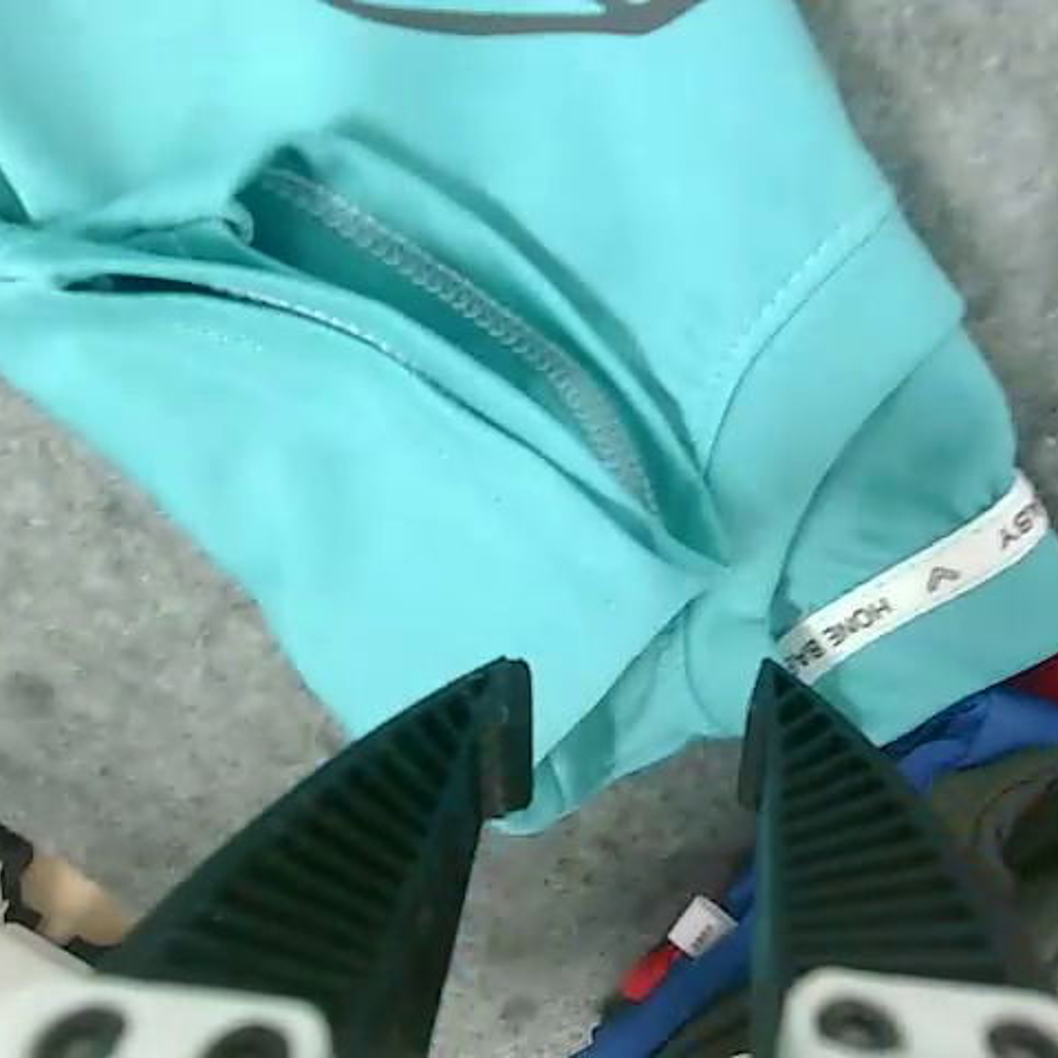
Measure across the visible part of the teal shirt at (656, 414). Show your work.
Physical span ≈ 16.5 cm
Opposite edges: (49, 414), (1006, 414)
Span in the image = 1006 - 49 = 957 px
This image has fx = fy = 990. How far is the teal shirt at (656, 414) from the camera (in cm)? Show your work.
Distance from the camera = focal length · physical span / span in the image = 990 · 16.5 / 957 = 17.1 cm
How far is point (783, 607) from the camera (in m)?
0.173
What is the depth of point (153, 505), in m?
0.196
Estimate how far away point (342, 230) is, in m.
0.166
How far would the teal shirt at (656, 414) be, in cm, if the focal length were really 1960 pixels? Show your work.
Distance from the camera = focal length · physical span / span in the image = 1960 · 16.5 / 957 = 33.8 cm
